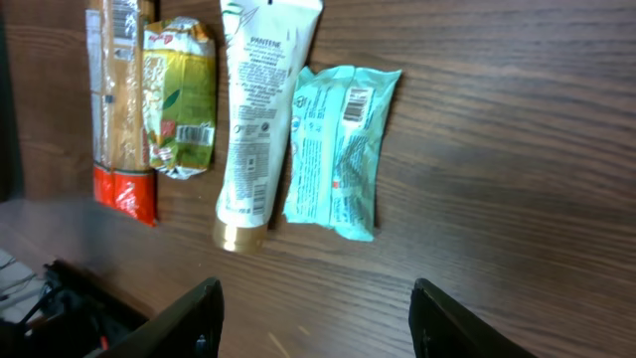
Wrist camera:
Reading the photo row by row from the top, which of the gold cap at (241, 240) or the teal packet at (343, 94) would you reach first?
the teal packet
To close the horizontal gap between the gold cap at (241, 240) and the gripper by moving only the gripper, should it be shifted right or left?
left
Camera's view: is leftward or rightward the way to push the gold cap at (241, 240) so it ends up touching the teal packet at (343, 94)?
rightward
